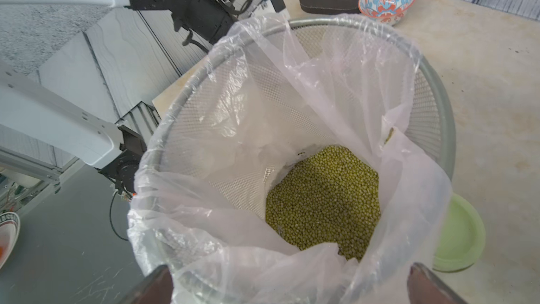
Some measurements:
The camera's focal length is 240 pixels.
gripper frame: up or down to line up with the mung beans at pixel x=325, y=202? down
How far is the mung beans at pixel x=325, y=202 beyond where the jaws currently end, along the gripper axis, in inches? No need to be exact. 9 in
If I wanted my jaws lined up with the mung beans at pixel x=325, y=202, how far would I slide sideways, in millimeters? right: 51 mm
